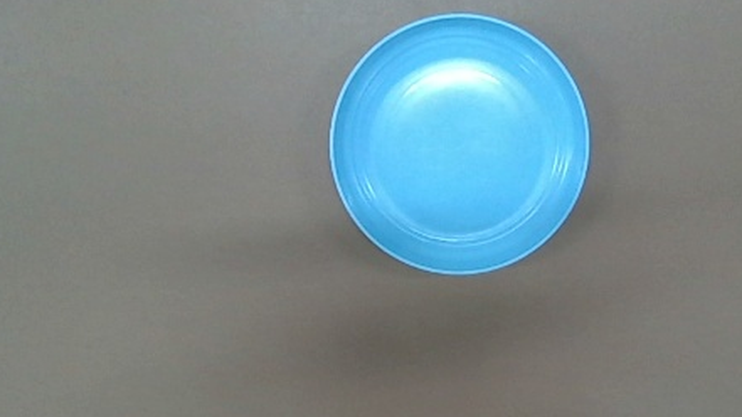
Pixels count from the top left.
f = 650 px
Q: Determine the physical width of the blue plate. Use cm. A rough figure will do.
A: Approximately 20 cm.
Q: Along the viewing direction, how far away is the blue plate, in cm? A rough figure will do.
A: Approximately 51 cm.
